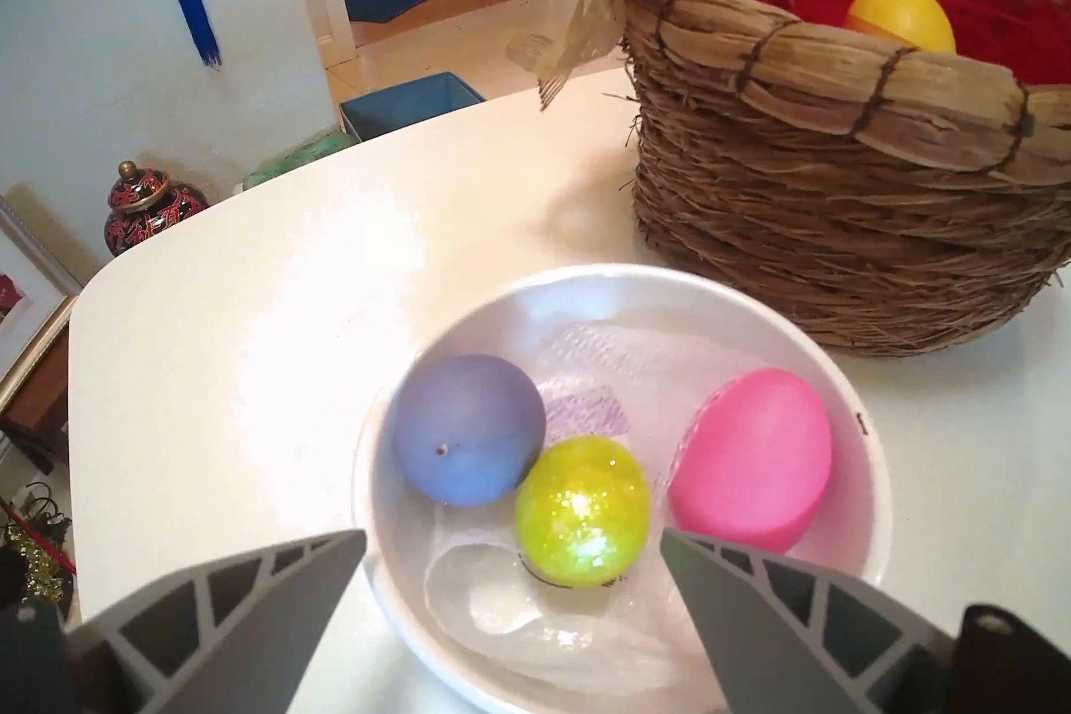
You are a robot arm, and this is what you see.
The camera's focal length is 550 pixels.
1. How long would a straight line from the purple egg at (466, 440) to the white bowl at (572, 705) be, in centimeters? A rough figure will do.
Looks like 7 cm.
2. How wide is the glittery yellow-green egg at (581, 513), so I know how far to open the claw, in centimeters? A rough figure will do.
Around 3 cm, I'd say.
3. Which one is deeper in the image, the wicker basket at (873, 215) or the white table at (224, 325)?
The white table, by depth.
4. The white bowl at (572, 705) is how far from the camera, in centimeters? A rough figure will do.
Its depth is about 11 cm.
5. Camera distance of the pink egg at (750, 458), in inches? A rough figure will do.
That's 5 in.
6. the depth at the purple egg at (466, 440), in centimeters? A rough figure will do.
14 cm.
